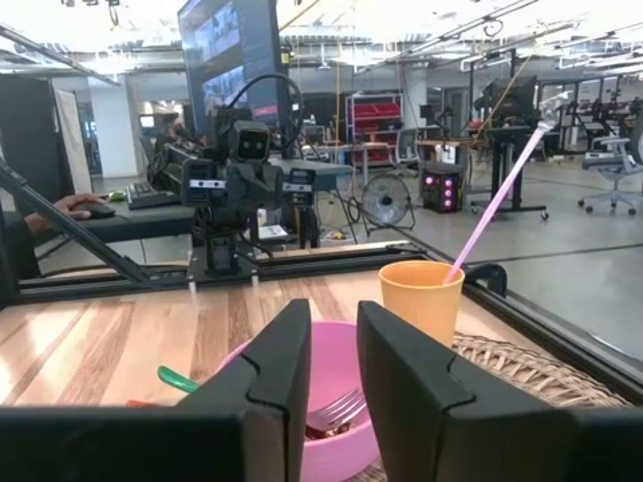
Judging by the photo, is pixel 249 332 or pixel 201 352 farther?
pixel 249 332

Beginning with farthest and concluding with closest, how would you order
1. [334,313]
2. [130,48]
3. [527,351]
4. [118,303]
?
[130,48]
[118,303]
[334,313]
[527,351]

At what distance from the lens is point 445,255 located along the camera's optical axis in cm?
355.2

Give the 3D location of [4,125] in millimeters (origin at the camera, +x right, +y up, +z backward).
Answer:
(-2489, 911, -3262)

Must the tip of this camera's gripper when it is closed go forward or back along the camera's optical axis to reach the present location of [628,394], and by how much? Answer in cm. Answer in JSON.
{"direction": "forward", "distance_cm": 30.2}

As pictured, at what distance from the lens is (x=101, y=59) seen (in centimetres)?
440.1

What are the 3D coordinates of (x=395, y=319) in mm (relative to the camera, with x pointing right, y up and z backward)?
(16, -17, -95)

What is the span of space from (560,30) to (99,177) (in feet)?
18.024

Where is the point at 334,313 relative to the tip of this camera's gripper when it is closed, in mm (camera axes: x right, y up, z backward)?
(13, -83, -508)

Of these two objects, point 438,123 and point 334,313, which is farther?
point 438,123

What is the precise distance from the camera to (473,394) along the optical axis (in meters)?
0.064

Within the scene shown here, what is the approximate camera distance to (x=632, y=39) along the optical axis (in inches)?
212.80

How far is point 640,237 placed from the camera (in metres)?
3.873

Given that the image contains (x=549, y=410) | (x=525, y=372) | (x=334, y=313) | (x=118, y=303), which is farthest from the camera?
(x=118, y=303)

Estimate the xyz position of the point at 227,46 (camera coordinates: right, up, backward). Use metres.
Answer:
(-0.255, 0.523, -1.160)

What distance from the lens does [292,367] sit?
71 mm

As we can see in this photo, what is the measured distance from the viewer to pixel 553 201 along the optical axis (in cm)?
526.4

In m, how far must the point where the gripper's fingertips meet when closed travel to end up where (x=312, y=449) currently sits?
0.192

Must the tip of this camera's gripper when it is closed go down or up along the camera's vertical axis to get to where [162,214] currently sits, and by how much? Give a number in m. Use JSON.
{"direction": "up", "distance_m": 0.084}

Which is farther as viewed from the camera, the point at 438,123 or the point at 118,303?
the point at 438,123

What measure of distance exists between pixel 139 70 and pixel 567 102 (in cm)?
499.6

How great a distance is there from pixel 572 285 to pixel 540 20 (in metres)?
3.823

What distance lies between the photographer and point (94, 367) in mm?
485

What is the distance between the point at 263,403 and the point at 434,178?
5.122 m

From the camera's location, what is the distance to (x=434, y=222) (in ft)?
15.129

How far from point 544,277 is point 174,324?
3.035 m

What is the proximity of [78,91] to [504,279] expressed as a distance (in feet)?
16.389
